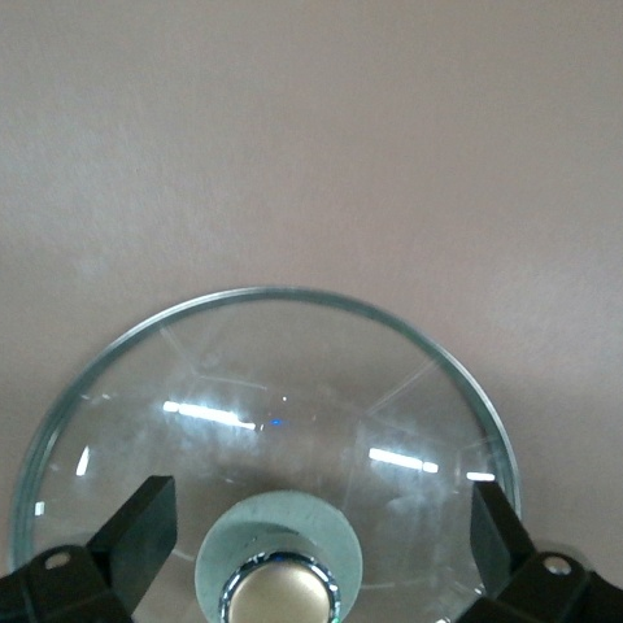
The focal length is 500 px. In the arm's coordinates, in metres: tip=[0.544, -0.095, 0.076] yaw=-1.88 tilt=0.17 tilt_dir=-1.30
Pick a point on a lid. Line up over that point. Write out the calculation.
Lid: pixel (304, 395)
Going straight down, the gripper lands at: (311, 445)
Error right in the image: about -0.003 m
Error up in the image: about 0.025 m
Image right, in the arm's axes = (cos(yaw), sin(yaw)) = (cos(-1.88), sin(-1.88)) = (-0.304, -0.953)
Image up, in the arm's axes = (-sin(yaw), cos(yaw)) = (0.953, -0.304)
Move = error right * image right + error up * image up = -0.003 * (-0.304, -0.953) + 0.025 * (0.953, -0.304) = (0.025, -0.005) m
New position = tip + move = (0.544, -0.095) + (0.025, -0.005) = (0.569, -0.100) m
Length of the move = sqrt(0.025^2 + (-0.005)^2) = 0.025 m
Lined up already (within 0.02 m)? 0.025 >= 0.02, so no
